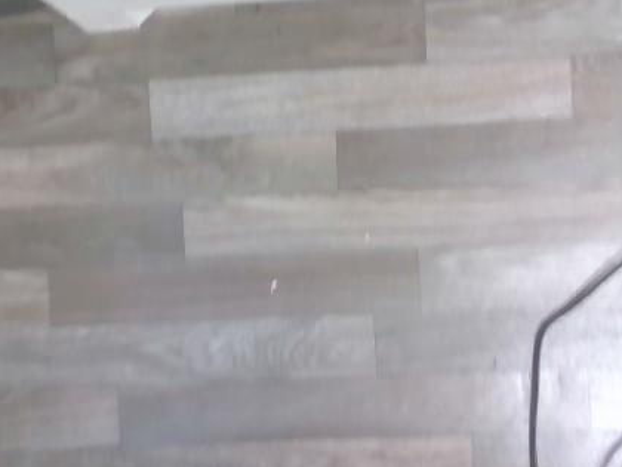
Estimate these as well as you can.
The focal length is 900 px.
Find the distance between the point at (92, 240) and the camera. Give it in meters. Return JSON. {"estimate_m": 0.913}
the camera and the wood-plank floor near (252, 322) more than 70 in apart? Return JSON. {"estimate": false}
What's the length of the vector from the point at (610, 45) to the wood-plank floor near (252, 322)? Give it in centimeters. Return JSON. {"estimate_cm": 44.8}
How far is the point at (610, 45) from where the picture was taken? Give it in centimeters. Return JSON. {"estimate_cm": 88.6}
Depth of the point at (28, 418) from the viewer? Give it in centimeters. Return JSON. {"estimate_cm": 92.9}
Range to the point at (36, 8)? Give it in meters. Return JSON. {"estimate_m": 0.898}
